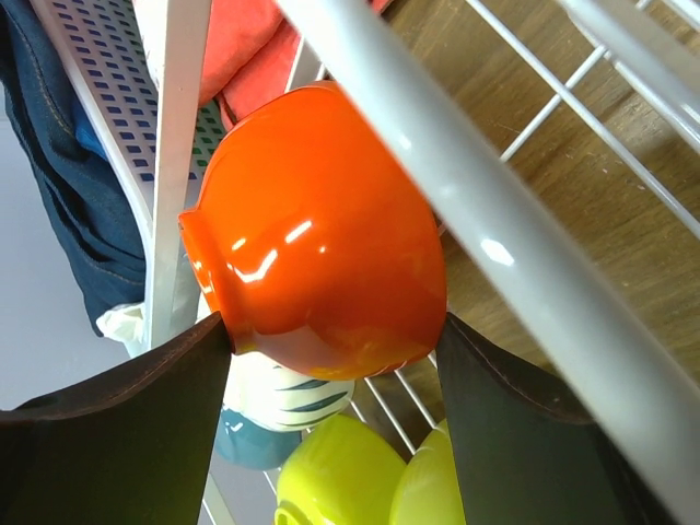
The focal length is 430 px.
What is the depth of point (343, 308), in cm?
11.6
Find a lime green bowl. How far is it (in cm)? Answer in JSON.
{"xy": [341, 476], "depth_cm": 20.3}
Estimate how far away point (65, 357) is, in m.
0.429
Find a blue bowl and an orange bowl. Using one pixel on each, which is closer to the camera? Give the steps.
Blue bowl: pixel (244, 443), depth ≈ 29.6 cm
Orange bowl: pixel (310, 234), depth ≈ 11.1 cm
Compare the depths: 11.1 < 29.6
Answer: orange bowl
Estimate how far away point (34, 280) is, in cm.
44.6
